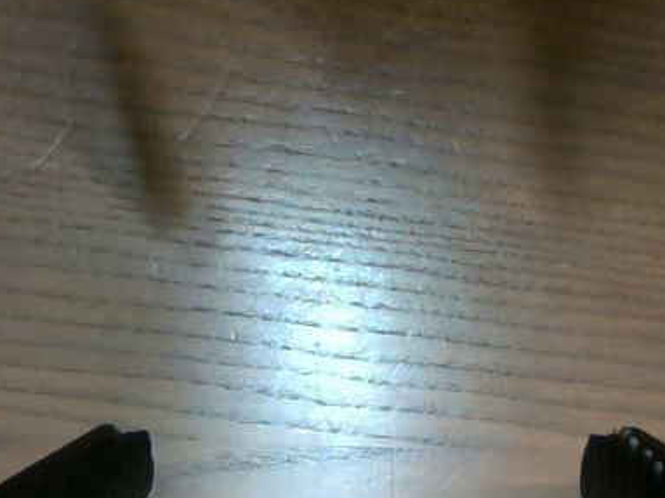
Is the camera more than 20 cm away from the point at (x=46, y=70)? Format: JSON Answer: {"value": false}
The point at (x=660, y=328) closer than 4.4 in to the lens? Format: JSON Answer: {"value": false}
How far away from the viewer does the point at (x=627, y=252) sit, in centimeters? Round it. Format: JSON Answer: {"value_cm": 13}
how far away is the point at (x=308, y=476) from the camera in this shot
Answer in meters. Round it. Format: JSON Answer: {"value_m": 0.16}
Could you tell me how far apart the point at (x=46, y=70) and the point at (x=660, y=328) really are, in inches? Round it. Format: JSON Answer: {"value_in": 6}
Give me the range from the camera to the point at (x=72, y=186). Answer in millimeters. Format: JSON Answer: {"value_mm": 119}
